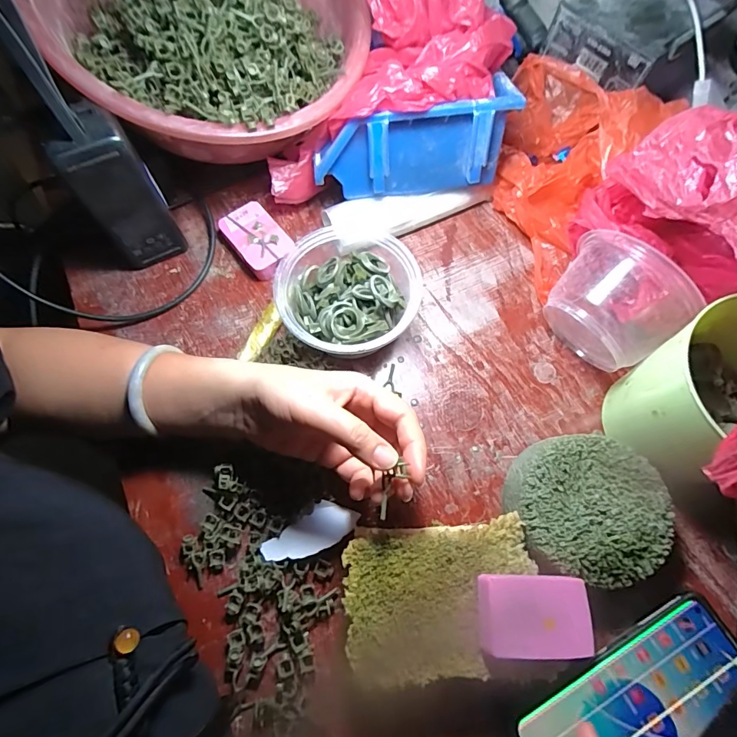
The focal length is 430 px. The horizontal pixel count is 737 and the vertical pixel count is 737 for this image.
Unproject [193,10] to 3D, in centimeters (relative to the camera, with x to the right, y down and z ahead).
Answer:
(-12.9, -26.4, 31.8)

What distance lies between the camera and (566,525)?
29.4cm

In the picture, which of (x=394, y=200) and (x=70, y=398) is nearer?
(x=70, y=398)

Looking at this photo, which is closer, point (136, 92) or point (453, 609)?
point (453, 609)

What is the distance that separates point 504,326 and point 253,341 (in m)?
0.225

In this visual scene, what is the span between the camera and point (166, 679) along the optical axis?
205 millimetres

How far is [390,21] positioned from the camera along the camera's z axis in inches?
13.67

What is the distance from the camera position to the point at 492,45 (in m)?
0.341

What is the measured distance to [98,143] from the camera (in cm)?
29.6

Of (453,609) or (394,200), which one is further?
(394,200)

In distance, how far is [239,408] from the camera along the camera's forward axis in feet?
0.980

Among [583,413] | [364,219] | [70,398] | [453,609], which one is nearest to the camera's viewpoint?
[453,609]

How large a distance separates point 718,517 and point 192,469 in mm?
412

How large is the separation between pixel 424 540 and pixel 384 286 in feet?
0.628

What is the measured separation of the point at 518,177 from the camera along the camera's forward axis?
15.54 inches

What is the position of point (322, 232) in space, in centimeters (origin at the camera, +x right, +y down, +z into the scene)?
(-3.7, -11.1, 35.4)

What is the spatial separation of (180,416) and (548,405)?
0.962 feet

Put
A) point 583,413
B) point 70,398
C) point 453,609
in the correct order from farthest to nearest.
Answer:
point 583,413, point 70,398, point 453,609

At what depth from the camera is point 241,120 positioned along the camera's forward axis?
0.325m

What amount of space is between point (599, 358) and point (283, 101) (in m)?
0.328

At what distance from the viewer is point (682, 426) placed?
0.328 metres

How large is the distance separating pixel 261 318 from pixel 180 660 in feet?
0.848

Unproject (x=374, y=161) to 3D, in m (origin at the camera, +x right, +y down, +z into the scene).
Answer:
(0.005, -0.178, 0.373)
